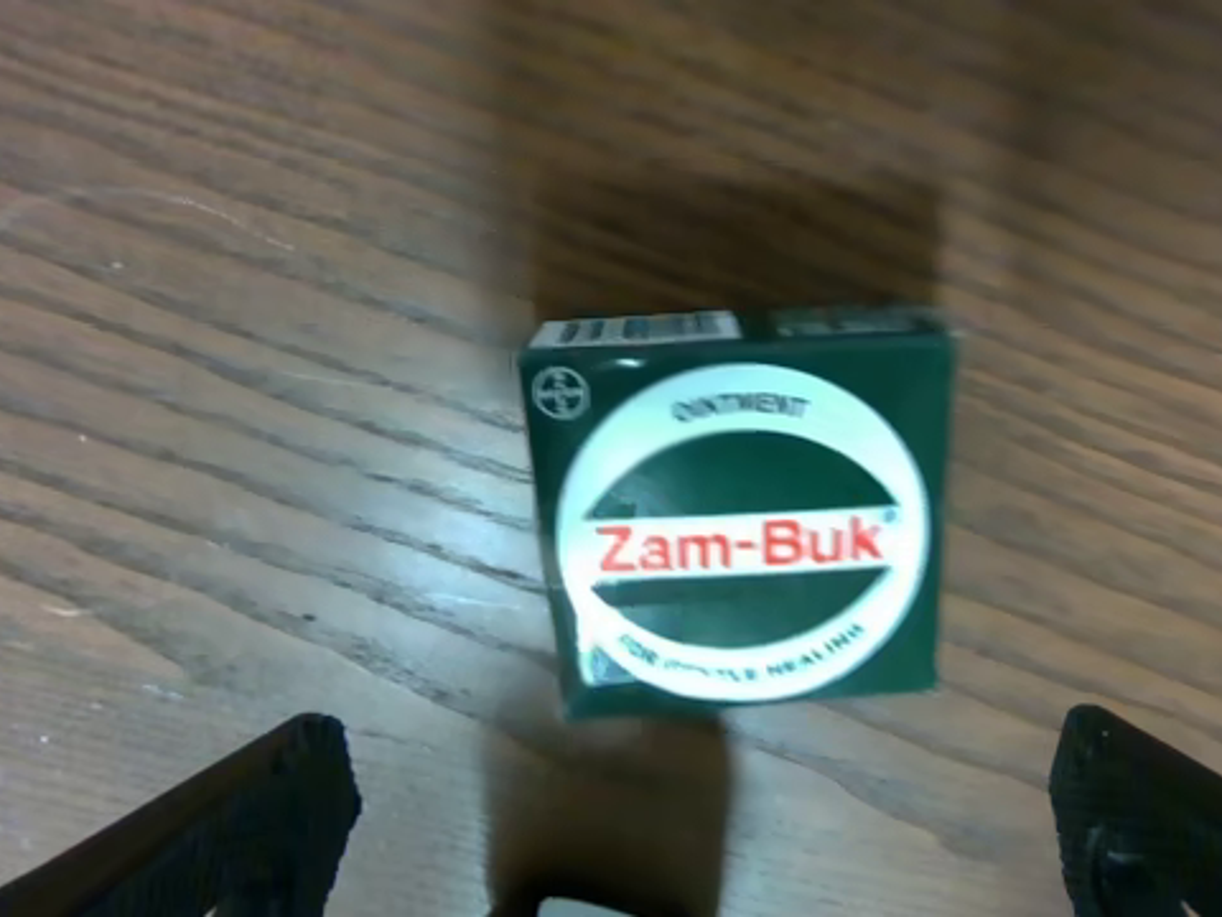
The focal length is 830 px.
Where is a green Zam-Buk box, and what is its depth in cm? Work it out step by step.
Pixel: (739, 431)
Edge pixels: (540, 521), (942, 496)
Size in pixels = √((942 - 540)² + (521 - 496)²) = 403 px
Real size ≈ 6.0 cm
Depth = focal length · real size / size in pixels = 830 · 6.0 / 403 = 12.4 cm
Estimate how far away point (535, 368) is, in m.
0.12
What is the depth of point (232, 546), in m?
0.16
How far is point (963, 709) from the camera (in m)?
0.17
